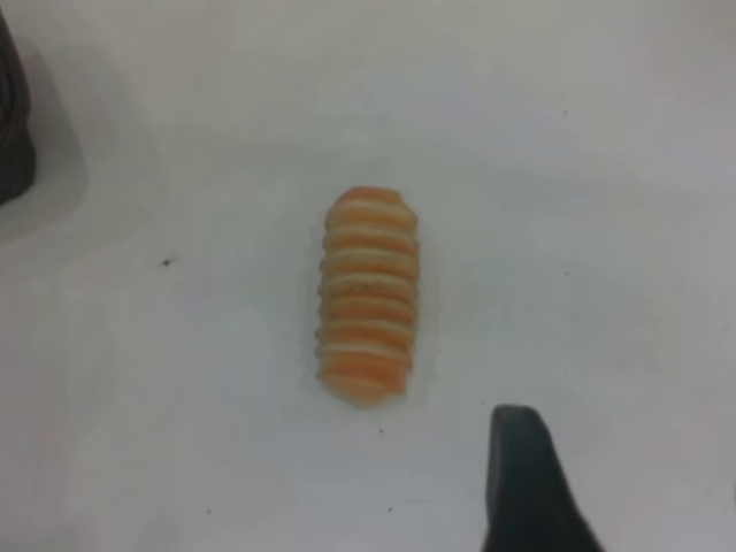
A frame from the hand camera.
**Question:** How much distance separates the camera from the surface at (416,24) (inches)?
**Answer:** 22.7 inches

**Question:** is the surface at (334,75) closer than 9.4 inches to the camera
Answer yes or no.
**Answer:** no

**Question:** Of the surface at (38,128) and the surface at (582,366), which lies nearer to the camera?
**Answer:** the surface at (582,366)

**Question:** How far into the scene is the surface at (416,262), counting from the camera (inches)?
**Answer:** 17.8 inches

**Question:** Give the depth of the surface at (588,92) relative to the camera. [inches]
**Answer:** 21.3 inches

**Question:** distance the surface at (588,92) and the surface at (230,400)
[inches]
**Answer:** 13.9 inches

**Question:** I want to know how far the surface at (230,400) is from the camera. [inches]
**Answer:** 17.4 inches

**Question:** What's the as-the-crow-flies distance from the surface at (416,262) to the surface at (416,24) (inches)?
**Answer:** 9.3 inches

